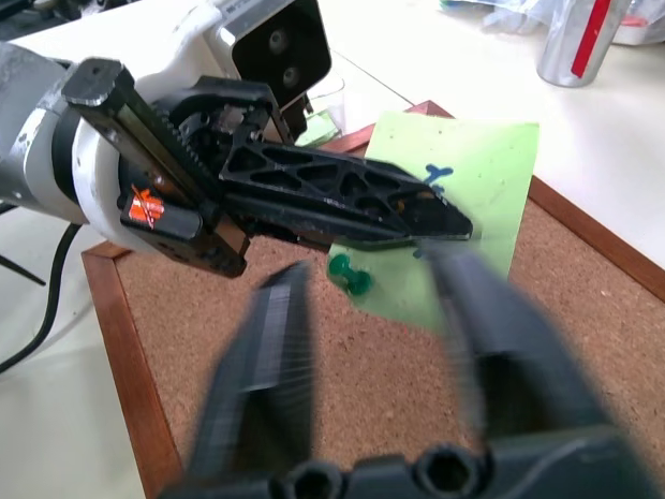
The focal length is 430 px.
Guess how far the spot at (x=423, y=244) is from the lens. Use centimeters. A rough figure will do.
13
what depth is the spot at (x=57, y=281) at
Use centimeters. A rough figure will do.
25
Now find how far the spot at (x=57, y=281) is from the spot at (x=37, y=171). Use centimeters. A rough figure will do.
13
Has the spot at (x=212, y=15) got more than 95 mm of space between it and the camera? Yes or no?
yes
